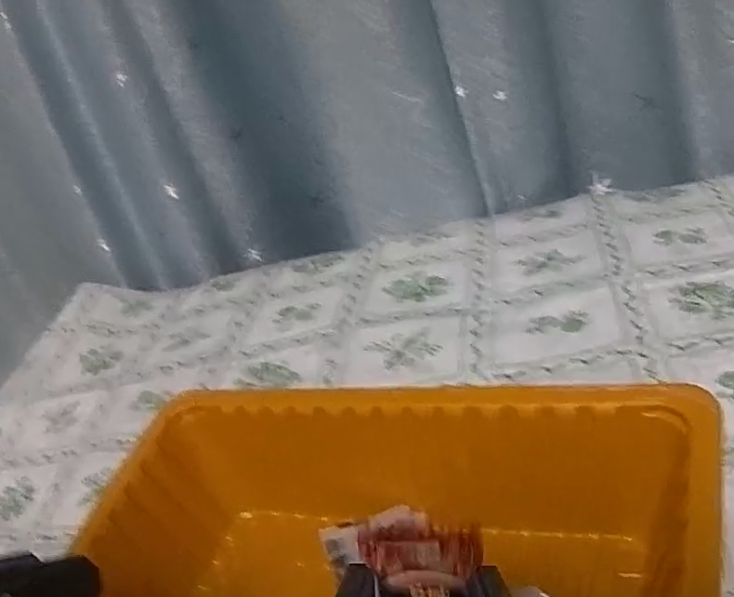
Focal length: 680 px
depth at the spot at (342, 396) - 31.4 centimetres.
closer one (the spot at (272, 345), the spot at (19, 594)) - The spot at (19, 594).
the spot at (31, 415)-the spot at (15, 180) closer to camera - The spot at (31, 415).
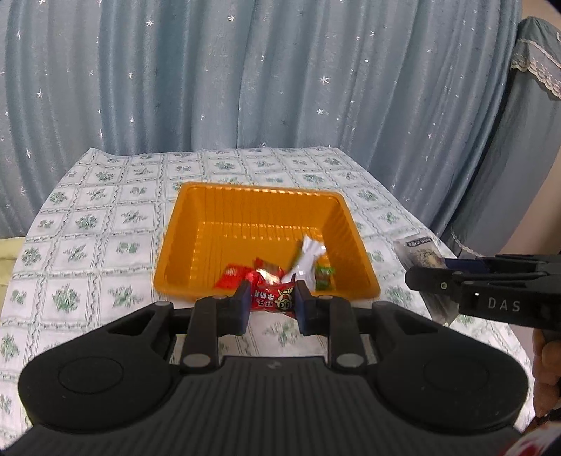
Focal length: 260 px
depth at the spot at (194, 267) - 36.9 centimetres.
closer one (the spot at (356, 283), the spot at (470, 63)) - The spot at (356, 283).
the spot at (339, 351)-the spot at (90, 192) closer to camera - The spot at (339, 351).
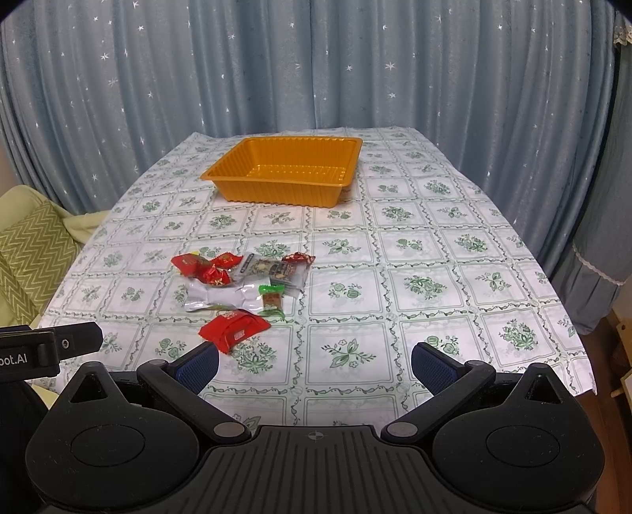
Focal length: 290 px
depth at the spot at (311, 344) - 30.6 centimetres.
closer one (the spot at (189, 433), the spot at (358, 352)) - The spot at (189, 433).
the spot at (272, 139)-the spot at (264, 341) closer to camera - The spot at (264, 341).
